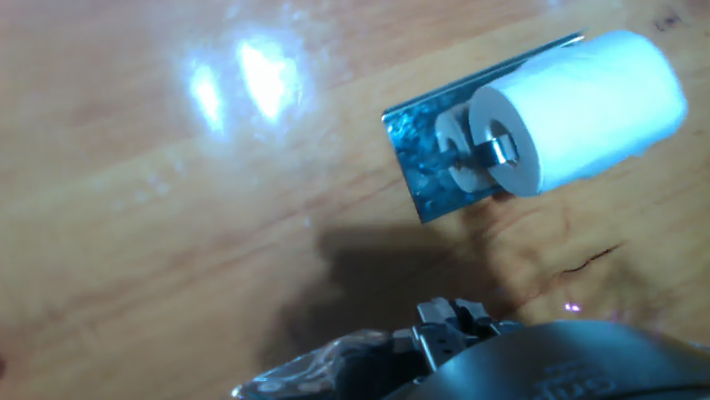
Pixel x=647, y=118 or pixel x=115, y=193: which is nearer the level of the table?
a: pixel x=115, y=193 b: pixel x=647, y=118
a
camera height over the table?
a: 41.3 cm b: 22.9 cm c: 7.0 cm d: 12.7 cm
a
